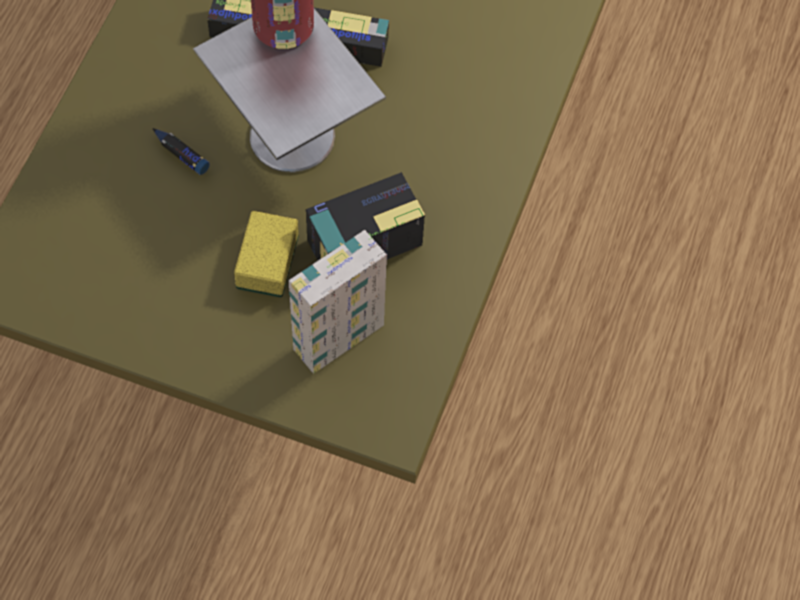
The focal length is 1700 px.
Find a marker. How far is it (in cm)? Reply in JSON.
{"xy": [183, 151], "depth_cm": 203.1}
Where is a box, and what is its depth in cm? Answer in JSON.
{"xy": [338, 301], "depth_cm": 181.2}
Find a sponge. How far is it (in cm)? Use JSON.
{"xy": [266, 254], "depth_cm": 194.6}
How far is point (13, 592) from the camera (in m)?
2.733
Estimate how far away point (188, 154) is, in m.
2.029
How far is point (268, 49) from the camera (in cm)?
195.5
